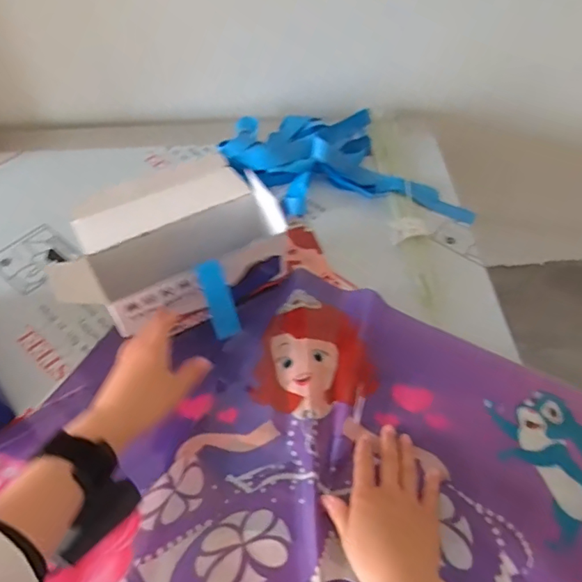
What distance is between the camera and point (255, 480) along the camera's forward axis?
0.50 m

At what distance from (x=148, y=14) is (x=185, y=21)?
0.08m

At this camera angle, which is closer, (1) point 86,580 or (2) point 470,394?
(1) point 86,580

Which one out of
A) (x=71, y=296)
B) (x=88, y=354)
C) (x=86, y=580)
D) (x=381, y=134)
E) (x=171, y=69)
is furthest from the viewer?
(x=171, y=69)

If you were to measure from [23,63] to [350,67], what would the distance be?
2.356 feet

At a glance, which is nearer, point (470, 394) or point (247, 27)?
point (470, 394)

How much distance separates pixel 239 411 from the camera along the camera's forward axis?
0.55m

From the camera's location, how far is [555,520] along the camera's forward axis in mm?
474

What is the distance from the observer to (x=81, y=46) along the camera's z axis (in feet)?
3.09

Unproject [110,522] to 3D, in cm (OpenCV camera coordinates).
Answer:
(-13.7, 17.5, 37.9)

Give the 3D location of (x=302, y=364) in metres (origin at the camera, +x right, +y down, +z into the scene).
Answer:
(0.013, 0.084, 0.574)

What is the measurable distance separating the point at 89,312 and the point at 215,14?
2.534ft

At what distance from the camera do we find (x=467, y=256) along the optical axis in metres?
0.68

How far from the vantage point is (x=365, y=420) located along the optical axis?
54.4 cm

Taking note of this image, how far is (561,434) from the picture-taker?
529 mm

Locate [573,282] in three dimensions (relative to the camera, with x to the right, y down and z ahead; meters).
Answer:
(0.714, -0.022, 1.261)

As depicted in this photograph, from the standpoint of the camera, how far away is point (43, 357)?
585mm

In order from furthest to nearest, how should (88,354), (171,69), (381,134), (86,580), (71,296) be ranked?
(171,69), (381,134), (88,354), (71,296), (86,580)

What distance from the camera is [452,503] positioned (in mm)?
485

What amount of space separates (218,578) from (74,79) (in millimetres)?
896

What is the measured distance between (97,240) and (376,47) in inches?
36.31

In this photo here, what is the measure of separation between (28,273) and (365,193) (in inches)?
18.87

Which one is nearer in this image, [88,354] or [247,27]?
[88,354]
